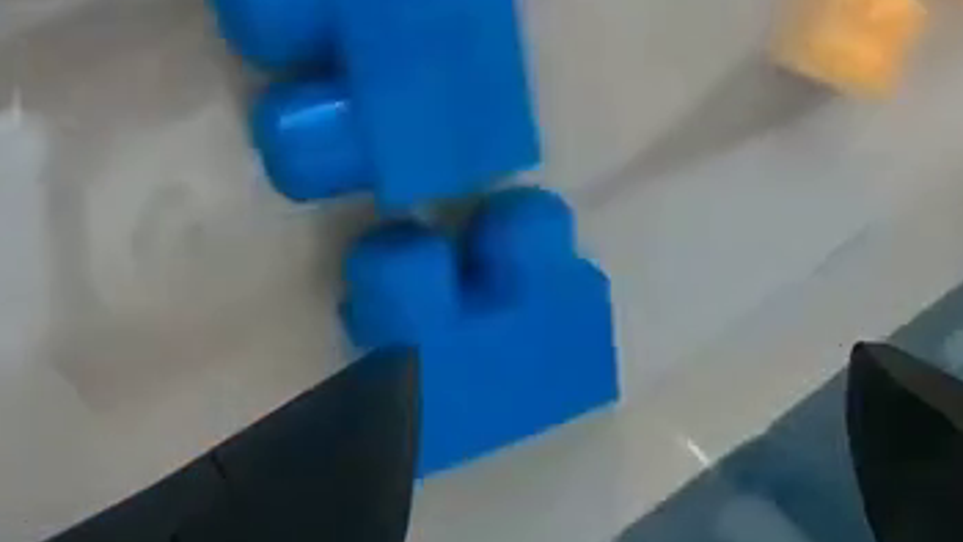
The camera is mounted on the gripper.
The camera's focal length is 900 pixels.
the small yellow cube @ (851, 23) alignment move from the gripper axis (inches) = right: 2.8 / up: 1.0
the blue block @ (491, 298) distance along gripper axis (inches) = 4.3
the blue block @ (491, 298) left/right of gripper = left
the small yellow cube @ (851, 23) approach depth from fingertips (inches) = 6.3
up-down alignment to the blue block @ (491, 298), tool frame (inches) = down: 1.4
